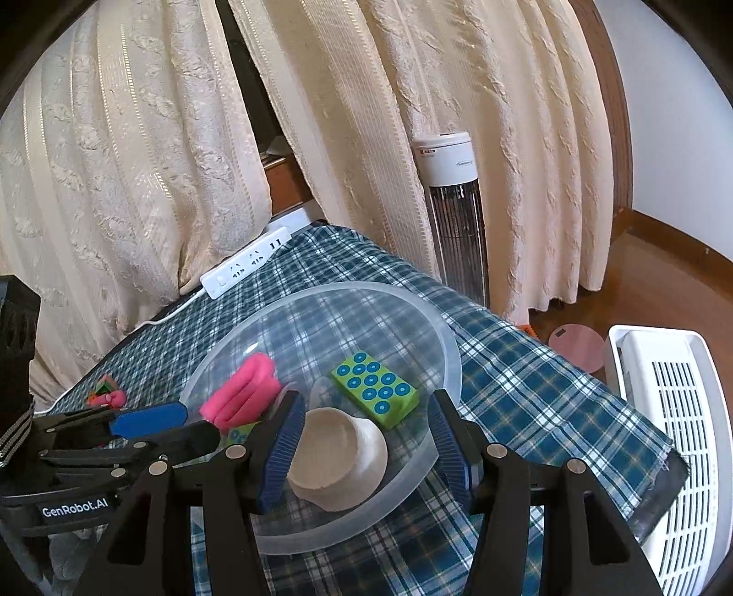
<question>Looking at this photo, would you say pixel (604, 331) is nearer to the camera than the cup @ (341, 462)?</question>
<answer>no</answer>
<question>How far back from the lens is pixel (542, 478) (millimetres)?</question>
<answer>It's roughly 62 mm from the lens.</answer>
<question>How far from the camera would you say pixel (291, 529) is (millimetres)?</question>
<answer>I'd say 130 mm.</answer>
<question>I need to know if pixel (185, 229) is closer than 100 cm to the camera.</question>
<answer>yes</answer>
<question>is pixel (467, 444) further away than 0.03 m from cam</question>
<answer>yes</answer>
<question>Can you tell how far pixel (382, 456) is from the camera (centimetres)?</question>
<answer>I'd say 14.4 cm.</answer>
